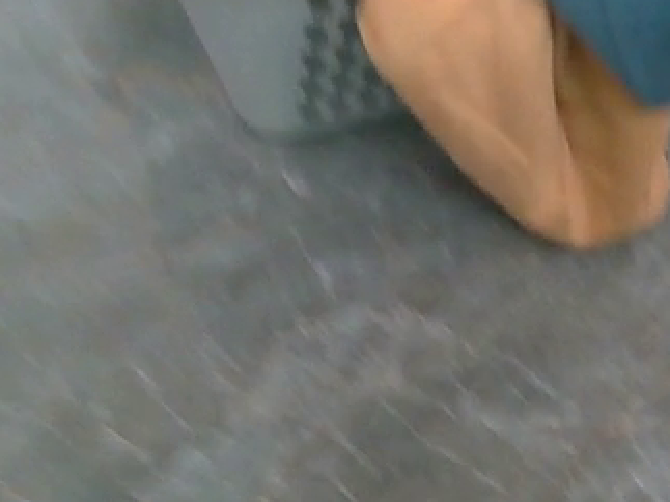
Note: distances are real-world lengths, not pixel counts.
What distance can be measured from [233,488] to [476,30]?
0.445ft

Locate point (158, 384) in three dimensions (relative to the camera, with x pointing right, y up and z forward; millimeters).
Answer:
(-50, -39, 242)

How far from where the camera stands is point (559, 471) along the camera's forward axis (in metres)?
0.223

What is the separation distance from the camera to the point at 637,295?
0.846 ft

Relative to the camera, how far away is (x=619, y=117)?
218 mm

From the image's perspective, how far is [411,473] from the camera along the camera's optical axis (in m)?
0.224

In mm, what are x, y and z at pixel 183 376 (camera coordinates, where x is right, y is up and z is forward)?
(-43, -36, 243)

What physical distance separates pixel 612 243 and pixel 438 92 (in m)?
0.101

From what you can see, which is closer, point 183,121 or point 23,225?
point 23,225

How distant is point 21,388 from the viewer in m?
0.241

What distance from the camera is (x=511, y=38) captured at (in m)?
0.199

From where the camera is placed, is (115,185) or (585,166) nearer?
(585,166)

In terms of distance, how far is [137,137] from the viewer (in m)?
0.300

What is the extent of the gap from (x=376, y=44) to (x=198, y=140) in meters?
0.116

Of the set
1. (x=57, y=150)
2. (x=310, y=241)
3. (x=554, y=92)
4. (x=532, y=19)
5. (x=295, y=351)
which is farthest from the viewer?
(x=57, y=150)

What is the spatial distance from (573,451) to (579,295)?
0.179 feet

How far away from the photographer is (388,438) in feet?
0.755

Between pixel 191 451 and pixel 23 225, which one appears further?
pixel 23 225

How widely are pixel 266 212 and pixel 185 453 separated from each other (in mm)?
87

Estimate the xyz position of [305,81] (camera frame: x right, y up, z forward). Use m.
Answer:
(-0.008, 0.053, 0.256)

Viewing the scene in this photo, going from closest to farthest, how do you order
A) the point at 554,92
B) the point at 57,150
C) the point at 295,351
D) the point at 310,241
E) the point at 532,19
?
1. the point at 532,19
2. the point at 554,92
3. the point at 295,351
4. the point at 310,241
5. the point at 57,150

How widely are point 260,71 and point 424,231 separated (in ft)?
0.247

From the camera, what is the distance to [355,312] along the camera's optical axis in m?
0.255
